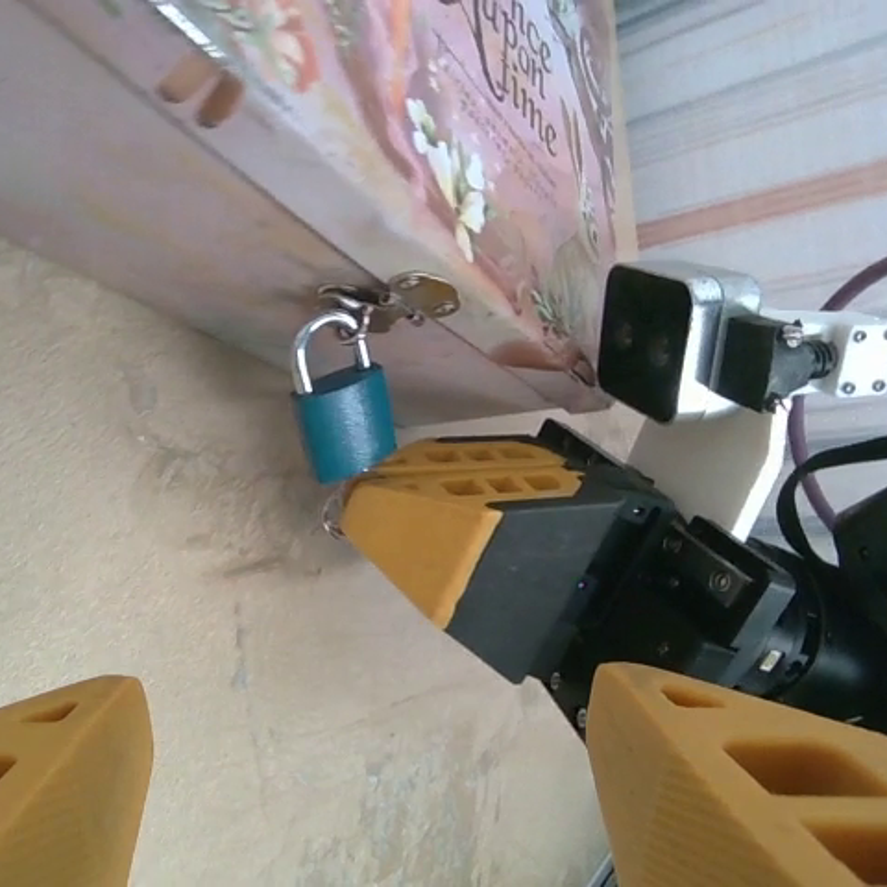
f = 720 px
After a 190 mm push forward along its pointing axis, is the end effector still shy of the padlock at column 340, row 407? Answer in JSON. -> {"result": false}
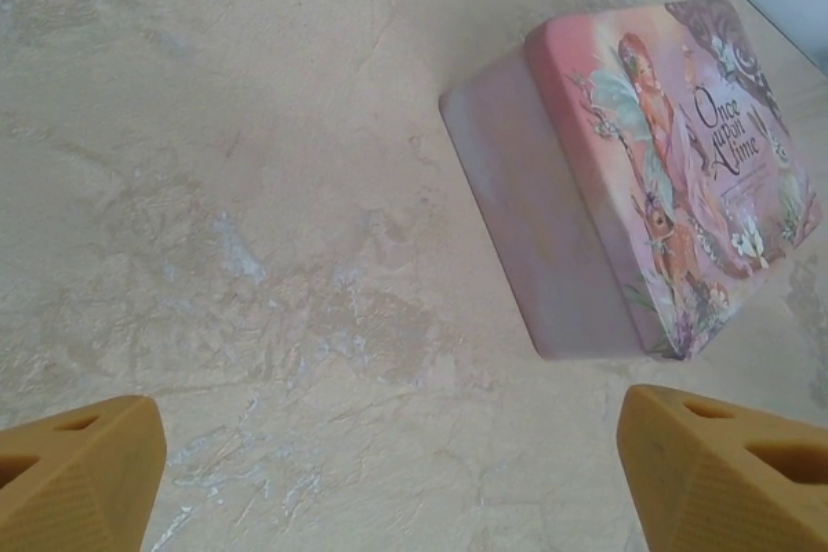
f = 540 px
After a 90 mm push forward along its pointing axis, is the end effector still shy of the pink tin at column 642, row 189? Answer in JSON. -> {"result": true}
